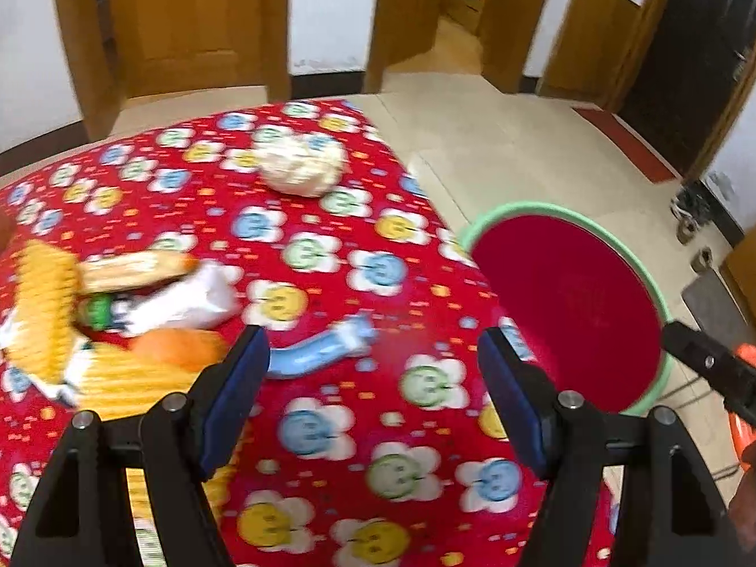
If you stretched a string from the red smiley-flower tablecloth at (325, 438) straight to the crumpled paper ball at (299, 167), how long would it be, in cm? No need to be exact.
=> 19 cm.
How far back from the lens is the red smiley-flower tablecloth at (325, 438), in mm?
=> 166 mm.
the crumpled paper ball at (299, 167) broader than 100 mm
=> No.
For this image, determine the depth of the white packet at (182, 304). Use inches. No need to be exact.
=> 7 in.
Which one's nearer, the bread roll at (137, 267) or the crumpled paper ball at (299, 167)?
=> The bread roll.
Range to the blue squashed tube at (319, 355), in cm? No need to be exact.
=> 19 cm.
